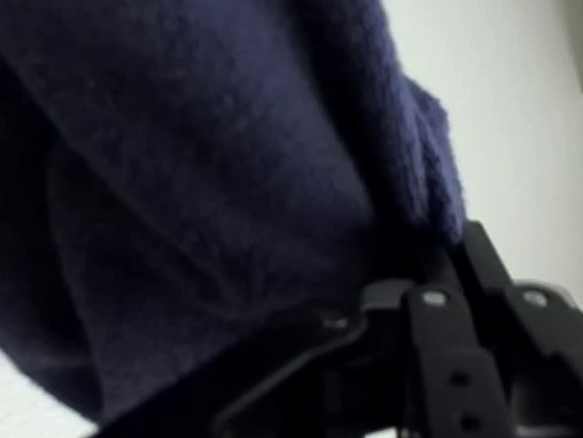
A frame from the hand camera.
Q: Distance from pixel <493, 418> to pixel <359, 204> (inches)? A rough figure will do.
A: It comes to 3 inches.
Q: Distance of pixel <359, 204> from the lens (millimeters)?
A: The camera is 149 millimeters from pixel <359, 204>.
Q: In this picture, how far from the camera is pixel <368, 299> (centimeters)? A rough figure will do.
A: 13 centimeters or so.
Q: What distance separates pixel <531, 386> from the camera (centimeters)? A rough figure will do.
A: It's about 12 centimeters away.
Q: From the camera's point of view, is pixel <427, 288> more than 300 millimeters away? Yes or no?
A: No
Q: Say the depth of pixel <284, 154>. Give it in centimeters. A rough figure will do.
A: I'd estimate 13 centimeters.
